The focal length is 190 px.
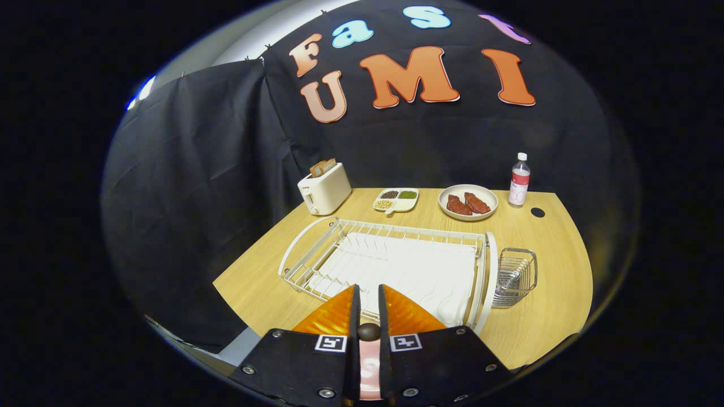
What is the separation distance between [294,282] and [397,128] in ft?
2.314

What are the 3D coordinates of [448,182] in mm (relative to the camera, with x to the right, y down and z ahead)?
(331, -134, 698)

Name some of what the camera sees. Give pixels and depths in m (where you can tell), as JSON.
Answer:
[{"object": "small wire basket", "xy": [529, 265]}, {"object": "white toaster", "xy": [325, 190], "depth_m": 0.628}, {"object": "white wire dish rack", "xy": [339, 249]}, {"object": "white plate", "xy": [465, 191], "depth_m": 0.569}, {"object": "bottle", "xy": [519, 181], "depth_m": 0.388}]

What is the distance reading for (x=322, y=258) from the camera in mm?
454

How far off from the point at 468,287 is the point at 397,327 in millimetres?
278

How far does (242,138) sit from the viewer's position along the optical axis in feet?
2.528

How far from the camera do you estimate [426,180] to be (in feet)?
2.463

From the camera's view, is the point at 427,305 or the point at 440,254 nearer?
the point at 427,305

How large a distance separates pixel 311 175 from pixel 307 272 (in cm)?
42.4

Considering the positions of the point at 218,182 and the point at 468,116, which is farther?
the point at 218,182

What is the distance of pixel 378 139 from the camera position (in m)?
0.747

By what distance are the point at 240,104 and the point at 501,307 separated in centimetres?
134.9

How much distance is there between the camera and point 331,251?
481 millimetres

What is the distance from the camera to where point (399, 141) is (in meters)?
0.701

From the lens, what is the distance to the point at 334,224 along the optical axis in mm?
475

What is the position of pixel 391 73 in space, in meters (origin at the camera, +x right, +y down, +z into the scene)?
(0.090, -0.592, 0.504)

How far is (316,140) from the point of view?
3.022 ft

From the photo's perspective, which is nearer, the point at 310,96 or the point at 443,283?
the point at 443,283
